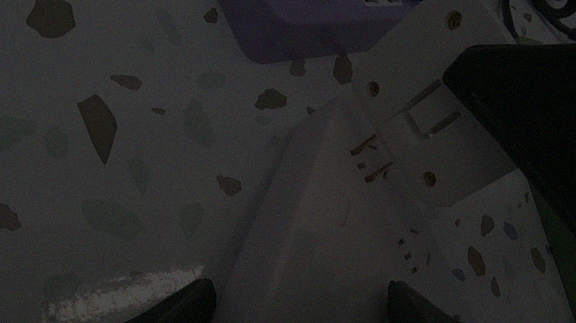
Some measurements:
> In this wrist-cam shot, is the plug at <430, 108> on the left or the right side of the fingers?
The plug at <430, 108> lies to the gripper's right.
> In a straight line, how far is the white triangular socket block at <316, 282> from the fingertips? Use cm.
The white triangular socket block at <316, 282> lies roughly 1.9 cm from the fingertips.
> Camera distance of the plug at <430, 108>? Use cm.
The plug at <430, 108> appears at a camera distance of 14.9 cm.
